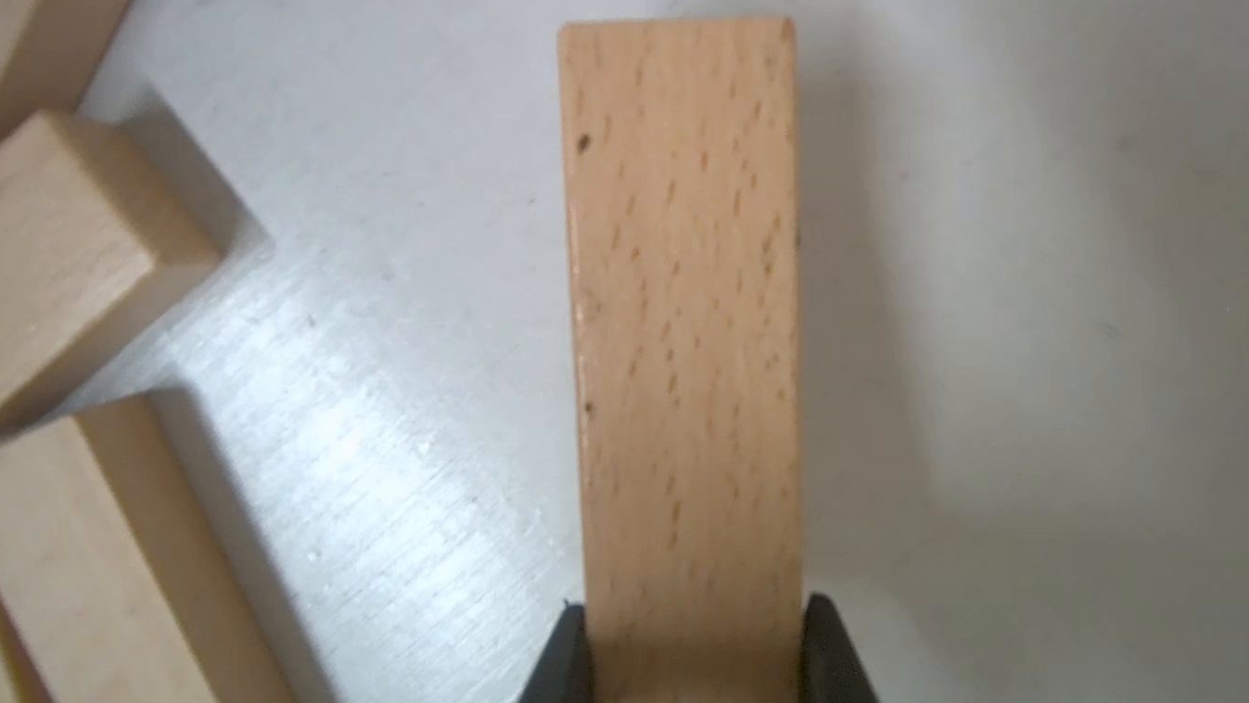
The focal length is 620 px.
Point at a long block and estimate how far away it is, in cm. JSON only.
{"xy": [677, 94], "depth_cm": 7.9}
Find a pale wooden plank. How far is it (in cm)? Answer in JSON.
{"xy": [90, 530], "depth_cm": 10.6}
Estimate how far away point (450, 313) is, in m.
0.115
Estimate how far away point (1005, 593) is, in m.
0.124
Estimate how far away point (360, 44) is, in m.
0.111
